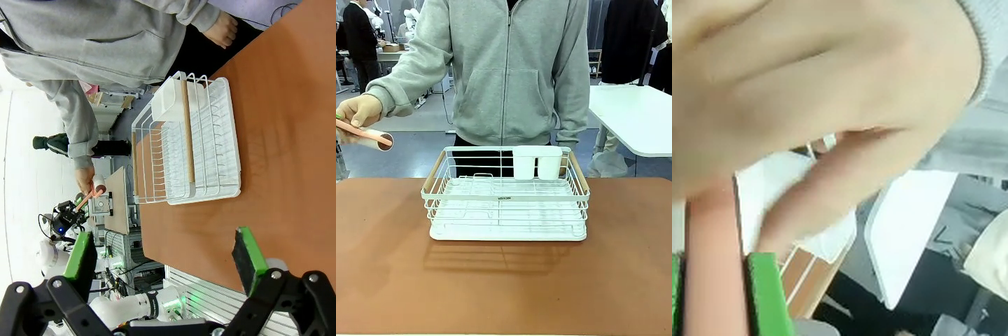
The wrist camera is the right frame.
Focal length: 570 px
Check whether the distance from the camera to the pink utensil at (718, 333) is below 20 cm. yes
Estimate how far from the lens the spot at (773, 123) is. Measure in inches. The depth is 7.0 in.
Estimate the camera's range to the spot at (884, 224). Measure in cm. It's 127.2 cm away.
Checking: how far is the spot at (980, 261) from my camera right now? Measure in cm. Depth: 225.3 cm.
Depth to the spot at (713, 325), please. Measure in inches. The spot at (713, 325) sits about 4.7 in away.
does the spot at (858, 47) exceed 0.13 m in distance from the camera yes
